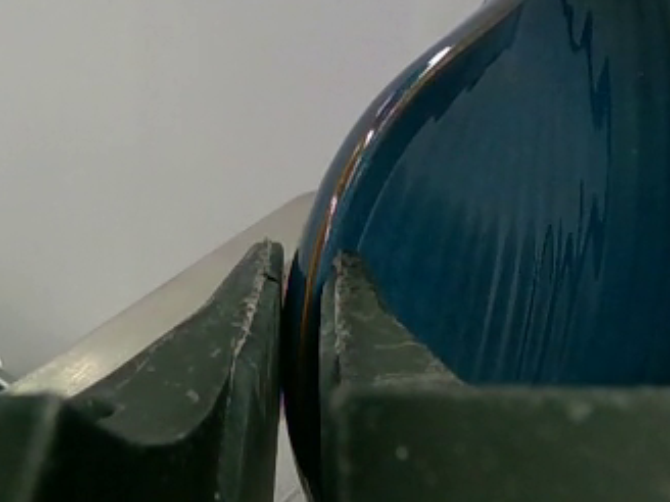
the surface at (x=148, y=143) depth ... 0.526m
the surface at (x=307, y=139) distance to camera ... 0.466m
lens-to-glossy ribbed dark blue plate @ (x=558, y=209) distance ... 0.177m
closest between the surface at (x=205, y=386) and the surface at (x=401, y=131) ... the surface at (x=205, y=386)
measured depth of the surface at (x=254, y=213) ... 0.513m
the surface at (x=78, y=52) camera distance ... 0.514m
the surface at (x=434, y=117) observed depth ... 0.144m
